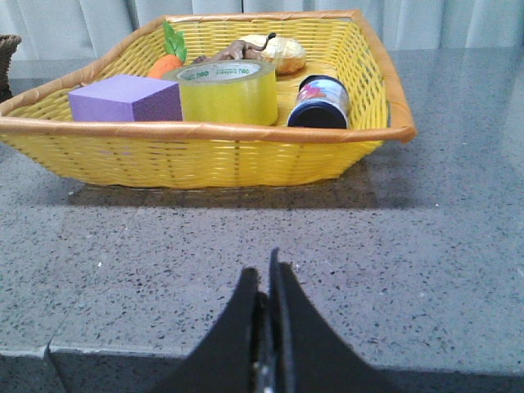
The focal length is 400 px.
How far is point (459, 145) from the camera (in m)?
0.360
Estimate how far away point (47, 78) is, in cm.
64.4
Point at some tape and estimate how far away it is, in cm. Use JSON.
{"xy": [228, 90], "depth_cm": 35.2}
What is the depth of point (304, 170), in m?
0.281
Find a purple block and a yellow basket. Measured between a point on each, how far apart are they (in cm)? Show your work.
Purple block: at (122, 99), depth ~ 29.0 cm
Yellow basket: at (246, 164), depth ~ 27.5 cm
Offset in the image plane ~ 10.1 cm
Depth offset = 29.0 - 27.5 = 1.5 cm
Straight-line distance = sqrt(offset in the image plane**2 + depth offset**2) = sqrt(10.1**2 + 1.5**2) = 10.2 cm
